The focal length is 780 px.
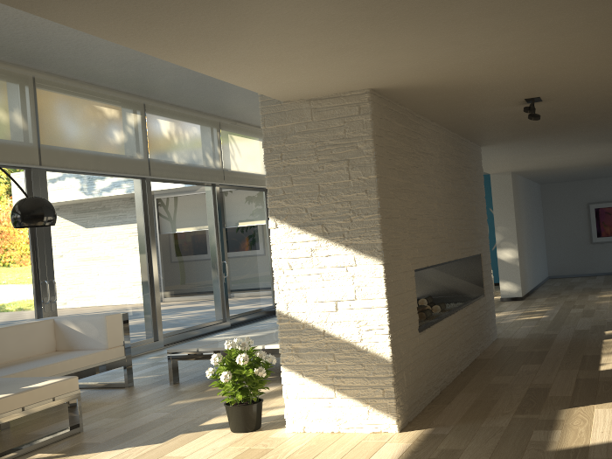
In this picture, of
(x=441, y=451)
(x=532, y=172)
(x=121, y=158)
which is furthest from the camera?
(x=532, y=172)

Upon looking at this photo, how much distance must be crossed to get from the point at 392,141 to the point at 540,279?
10.4m

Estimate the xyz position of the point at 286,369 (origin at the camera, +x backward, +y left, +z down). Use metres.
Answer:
(-4.60, 0.12, 0.83)

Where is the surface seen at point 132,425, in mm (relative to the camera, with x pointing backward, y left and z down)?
(-5221, 1153, 1305)

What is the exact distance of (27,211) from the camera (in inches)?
198

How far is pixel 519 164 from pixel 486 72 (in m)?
6.57

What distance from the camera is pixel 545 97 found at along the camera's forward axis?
202 inches

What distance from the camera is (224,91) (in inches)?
373

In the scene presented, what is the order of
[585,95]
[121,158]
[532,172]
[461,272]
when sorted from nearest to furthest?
[585,95], [461,272], [121,158], [532,172]

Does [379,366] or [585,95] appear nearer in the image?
[379,366]

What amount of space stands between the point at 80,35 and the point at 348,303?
12.4 feet

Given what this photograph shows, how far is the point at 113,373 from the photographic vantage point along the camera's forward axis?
7724mm

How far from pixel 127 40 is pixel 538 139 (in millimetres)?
5419

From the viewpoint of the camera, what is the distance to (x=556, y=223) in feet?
51.4

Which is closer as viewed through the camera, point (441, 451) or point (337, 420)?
point (441, 451)

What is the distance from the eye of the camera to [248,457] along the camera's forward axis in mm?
4128

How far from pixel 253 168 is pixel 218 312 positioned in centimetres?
242

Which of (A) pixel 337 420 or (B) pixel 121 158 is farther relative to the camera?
(B) pixel 121 158

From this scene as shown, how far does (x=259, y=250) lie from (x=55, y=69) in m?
5.46

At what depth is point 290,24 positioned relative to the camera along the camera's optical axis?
3014 millimetres

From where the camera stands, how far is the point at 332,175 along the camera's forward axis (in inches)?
176

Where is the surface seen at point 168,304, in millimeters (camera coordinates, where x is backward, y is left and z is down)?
(-9898, 1737, 951)

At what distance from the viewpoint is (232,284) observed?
11685 millimetres
